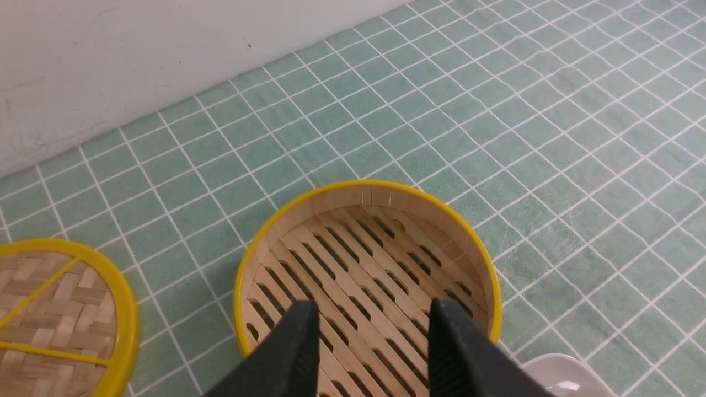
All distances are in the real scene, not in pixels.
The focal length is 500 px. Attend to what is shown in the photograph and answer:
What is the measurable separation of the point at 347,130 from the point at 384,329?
0.262 meters

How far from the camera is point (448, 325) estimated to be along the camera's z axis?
0.329ft

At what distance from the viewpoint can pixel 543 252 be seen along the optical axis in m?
0.507

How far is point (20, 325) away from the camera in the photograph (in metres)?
0.434

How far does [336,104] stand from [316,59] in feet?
0.296

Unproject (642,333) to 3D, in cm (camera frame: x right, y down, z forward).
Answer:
(26.2, 11.8, 45.8)

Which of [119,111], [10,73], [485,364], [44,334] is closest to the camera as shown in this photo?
[485,364]

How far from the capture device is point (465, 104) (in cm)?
62.6

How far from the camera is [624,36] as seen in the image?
69.6cm

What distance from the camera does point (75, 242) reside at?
0.517 metres

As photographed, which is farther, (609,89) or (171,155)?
(609,89)

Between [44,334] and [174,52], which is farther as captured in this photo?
[174,52]

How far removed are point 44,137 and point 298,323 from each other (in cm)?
58.0

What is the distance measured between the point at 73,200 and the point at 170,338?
0.678ft

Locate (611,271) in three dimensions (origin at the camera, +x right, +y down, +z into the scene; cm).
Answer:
(25.1, 6.6, 49.4)

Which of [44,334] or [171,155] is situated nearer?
[44,334]

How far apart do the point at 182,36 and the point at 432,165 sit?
0.321 metres

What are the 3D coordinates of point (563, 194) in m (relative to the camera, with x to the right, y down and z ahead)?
(0.227, -0.011, 0.547)

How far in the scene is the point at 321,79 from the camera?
2.144 feet

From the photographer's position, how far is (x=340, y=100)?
632 millimetres

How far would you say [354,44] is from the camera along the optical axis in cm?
69.4

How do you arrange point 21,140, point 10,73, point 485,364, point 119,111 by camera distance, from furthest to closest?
1. point 119,111
2. point 21,140
3. point 10,73
4. point 485,364

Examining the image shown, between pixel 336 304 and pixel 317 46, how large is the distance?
39.4 centimetres
